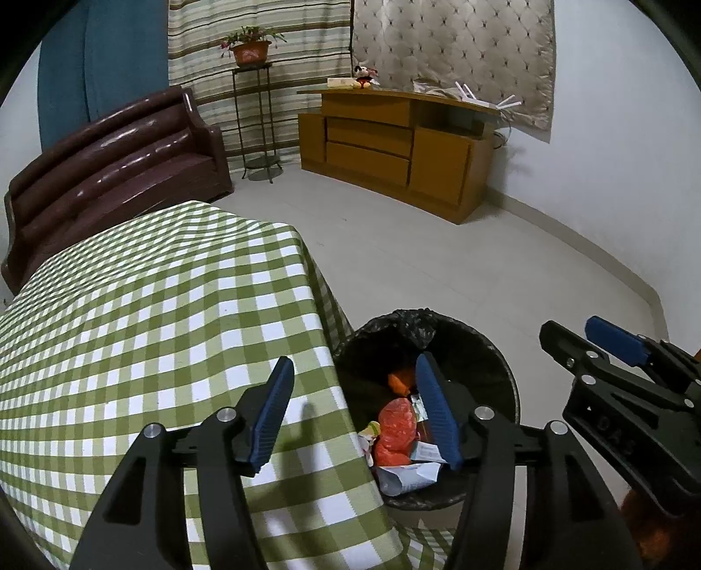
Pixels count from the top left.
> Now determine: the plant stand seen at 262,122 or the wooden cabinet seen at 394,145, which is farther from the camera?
That would be the plant stand.
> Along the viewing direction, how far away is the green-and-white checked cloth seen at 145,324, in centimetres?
17.0 cm, roughly.
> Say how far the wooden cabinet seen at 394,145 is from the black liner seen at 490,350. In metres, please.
~1.394 m
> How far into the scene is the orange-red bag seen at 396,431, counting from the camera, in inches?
It's about 9.9 in away.
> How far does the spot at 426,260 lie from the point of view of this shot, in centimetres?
Its depth is about 117.8 cm.
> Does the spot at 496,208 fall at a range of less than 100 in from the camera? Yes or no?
Yes.
